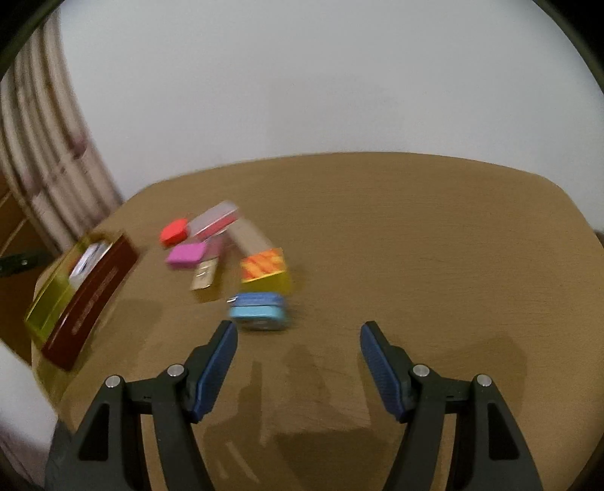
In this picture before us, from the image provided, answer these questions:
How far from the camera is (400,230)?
209 millimetres

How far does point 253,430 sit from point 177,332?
112 millimetres

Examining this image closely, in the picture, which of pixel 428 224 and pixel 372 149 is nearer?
pixel 428 224

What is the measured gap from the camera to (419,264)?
17.5cm

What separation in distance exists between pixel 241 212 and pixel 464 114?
0.421 metres

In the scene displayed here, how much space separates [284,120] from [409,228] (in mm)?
352

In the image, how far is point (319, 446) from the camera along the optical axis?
9.8cm

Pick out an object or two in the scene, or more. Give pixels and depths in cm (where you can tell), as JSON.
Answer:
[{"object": "yellow-orange block", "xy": [264, 270], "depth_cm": 17.8}, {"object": "brown table", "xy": [415, 246], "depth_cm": 19.0}, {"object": "blue tin", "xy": [259, 312], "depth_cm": 15.2}, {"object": "dark red outer wall", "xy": [91, 298]}]

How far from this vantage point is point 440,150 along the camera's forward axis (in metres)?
0.347

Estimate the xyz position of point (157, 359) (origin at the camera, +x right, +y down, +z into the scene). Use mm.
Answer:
(-125, 93, 161)

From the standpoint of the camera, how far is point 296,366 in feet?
0.463

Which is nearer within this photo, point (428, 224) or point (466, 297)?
point (466, 297)

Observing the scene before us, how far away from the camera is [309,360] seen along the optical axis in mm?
143

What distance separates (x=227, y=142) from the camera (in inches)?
19.00

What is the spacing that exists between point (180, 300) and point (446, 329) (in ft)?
0.767

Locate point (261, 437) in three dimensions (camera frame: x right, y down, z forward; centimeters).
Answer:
(-2.3, 11.3, 10.8)

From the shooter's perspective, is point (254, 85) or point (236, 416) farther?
point (254, 85)

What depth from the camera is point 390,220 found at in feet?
0.732
